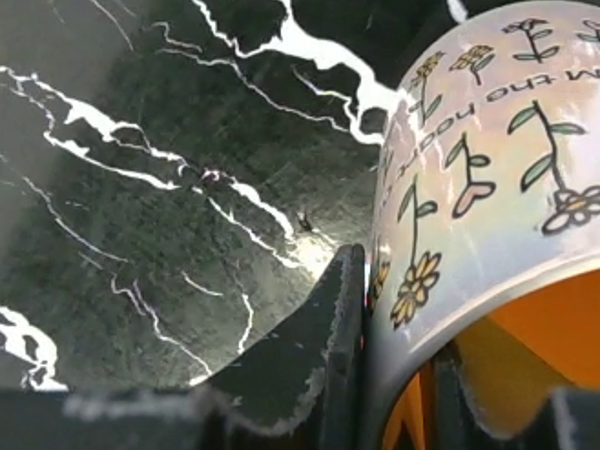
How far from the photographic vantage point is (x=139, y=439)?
0.035 metres

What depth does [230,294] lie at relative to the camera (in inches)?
9.90

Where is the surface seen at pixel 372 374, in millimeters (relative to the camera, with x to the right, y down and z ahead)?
(10, 21, 100)

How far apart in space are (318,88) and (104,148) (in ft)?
0.237

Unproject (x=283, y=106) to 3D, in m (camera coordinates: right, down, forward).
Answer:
(-0.005, -0.036, 0.219)

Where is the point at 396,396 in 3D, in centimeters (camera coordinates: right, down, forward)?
(1.3, 2.2, 9.5)

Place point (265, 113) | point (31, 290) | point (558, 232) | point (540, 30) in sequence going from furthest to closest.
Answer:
point (31, 290)
point (265, 113)
point (540, 30)
point (558, 232)

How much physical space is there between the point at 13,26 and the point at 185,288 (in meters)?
0.099

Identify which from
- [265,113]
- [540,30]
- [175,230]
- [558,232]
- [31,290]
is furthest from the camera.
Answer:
[31,290]

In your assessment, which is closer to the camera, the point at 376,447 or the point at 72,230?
the point at 376,447

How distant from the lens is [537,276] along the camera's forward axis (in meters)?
0.080

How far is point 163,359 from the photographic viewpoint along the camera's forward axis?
0.268 m

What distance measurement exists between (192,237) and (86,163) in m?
0.041

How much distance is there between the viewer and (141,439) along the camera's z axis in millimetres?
35

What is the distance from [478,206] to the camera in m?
0.096

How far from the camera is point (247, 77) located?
21.8 centimetres

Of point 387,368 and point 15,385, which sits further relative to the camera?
point 15,385

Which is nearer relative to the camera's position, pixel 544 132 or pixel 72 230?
pixel 544 132

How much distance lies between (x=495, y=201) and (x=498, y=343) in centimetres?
1.9

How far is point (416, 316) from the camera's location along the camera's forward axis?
0.301ft

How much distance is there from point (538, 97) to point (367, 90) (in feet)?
0.337

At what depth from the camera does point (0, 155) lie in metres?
0.244

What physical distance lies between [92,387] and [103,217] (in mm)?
70
